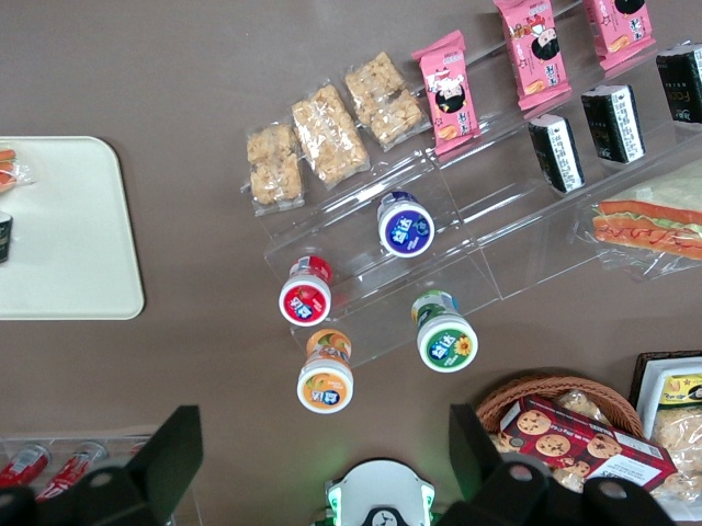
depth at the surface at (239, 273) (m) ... 0.617
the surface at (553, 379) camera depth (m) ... 0.630
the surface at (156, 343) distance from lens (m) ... 0.655
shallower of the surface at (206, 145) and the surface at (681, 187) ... surface at (681, 187)
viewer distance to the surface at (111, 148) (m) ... 0.554
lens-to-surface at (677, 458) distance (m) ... 0.671
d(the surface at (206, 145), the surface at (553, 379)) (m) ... 0.598
